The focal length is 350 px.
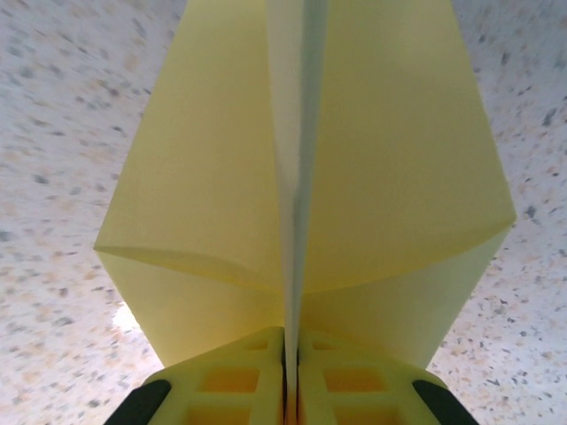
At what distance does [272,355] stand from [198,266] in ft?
0.105

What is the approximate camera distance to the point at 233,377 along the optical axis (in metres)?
0.069

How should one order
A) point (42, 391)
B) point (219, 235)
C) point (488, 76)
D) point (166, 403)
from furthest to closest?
1. point (42, 391)
2. point (488, 76)
3. point (219, 235)
4. point (166, 403)

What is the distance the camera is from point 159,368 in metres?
0.135

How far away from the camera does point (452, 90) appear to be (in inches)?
3.72

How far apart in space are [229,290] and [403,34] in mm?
85

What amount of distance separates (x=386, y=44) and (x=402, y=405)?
0.290 feet

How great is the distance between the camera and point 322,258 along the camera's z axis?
0.094 meters

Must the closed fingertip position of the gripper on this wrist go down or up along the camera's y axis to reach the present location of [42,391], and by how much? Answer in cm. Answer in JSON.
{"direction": "down", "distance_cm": 3.6}

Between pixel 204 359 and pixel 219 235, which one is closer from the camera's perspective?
pixel 204 359

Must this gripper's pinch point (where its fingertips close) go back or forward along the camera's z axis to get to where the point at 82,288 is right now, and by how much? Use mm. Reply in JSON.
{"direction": "forward", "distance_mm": 36}

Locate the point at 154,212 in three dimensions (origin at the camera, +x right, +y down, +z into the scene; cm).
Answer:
(-3.5, -0.1, 9.2)

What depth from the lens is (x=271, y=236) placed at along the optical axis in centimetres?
9.1

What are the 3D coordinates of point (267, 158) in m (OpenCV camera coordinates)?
(-0.004, -0.015, 0.091)

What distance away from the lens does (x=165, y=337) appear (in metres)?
0.103

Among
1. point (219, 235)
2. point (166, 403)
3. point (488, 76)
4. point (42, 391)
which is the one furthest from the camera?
point (42, 391)

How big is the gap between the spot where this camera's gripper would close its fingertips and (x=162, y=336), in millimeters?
39

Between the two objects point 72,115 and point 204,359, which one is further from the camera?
point 72,115

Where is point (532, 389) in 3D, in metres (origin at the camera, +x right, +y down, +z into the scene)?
(0.098, 0.068, 0.136)

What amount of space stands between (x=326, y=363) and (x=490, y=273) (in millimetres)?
89

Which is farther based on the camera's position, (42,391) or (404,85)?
(42,391)

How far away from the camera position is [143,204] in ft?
0.304

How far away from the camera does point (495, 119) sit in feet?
0.379

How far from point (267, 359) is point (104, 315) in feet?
0.292

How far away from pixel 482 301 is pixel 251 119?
107 millimetres

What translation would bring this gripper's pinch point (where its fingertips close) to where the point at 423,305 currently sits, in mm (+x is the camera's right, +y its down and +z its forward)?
(37, -10, 1)

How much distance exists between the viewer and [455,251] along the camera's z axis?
92 mm
